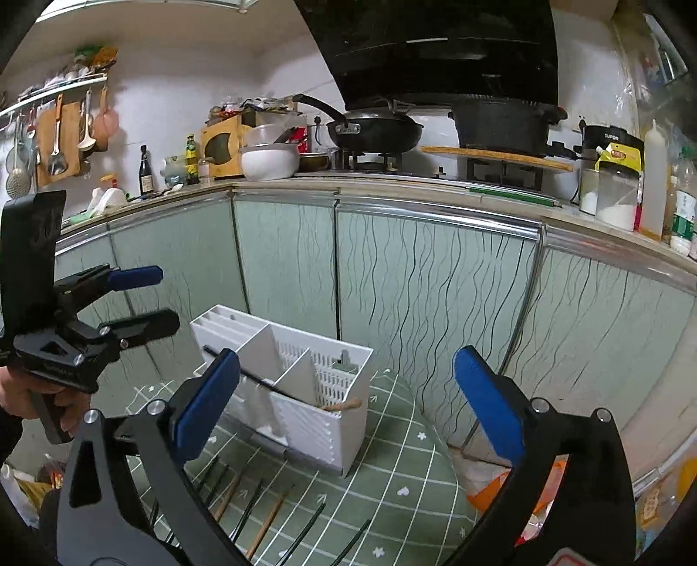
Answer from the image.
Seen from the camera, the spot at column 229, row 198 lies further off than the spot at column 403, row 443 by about fifty centimetres.
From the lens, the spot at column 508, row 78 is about fifty-seven centimetres away.
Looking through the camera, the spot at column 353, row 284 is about sixty-six centimetres away.
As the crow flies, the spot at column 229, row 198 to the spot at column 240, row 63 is one hundred seven centimetres.
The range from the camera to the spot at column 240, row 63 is one hundred twelve centimetres.
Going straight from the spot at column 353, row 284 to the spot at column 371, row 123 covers forty-six centimetres.
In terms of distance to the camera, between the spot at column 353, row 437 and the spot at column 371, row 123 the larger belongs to the spot at column 371, row 123.
